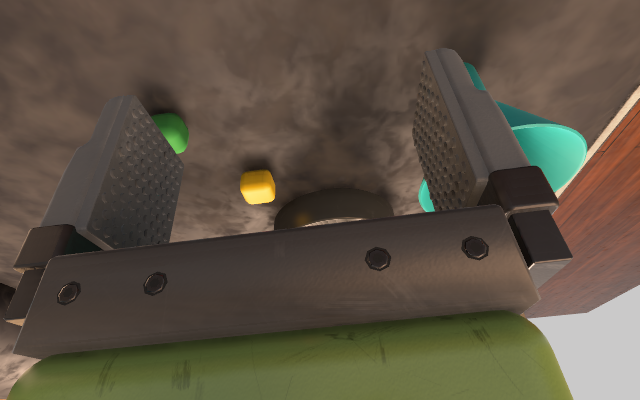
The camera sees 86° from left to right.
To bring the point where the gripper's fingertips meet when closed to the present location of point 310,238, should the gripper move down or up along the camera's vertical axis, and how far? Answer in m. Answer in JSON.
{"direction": "down", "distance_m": 0.039}

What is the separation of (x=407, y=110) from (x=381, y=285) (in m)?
0.308

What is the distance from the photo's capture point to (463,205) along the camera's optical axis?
9.0cm

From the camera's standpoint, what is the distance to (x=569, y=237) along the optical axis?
2.508 metres

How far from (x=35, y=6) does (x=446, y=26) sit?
300mm

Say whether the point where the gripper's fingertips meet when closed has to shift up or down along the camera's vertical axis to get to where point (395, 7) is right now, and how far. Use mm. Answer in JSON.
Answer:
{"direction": "up", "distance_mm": 113}

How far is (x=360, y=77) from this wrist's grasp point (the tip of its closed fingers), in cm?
20.1

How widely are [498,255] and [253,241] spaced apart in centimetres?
4.6

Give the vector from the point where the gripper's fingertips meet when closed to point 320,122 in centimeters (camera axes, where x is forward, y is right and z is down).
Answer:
(22.0, 1.3, -4.7)

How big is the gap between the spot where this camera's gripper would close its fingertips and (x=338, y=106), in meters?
0.215

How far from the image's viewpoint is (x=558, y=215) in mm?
2219

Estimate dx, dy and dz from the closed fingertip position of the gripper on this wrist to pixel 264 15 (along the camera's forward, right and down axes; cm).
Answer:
(12.8, -2.9, -10.6)

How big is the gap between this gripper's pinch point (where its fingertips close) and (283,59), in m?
0.182

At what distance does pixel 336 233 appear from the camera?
6.8 cm

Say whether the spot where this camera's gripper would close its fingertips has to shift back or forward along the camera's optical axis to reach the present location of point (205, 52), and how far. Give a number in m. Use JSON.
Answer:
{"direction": "forward", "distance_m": 0.149}

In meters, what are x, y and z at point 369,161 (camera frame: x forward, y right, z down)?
(0.402, 0.058, -0.045)

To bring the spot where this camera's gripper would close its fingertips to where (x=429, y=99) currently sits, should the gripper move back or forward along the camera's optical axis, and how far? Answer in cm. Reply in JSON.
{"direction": "back", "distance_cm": 1.8}

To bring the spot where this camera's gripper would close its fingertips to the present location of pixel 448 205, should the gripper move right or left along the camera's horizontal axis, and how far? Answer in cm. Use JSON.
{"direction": "right", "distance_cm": 5.0}

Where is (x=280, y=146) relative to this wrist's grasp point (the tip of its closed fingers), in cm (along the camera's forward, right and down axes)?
(24.4, -3.1, -2.7)

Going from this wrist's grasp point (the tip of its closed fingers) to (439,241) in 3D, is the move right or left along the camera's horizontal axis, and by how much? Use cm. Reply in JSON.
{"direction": "right", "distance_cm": 3.5}
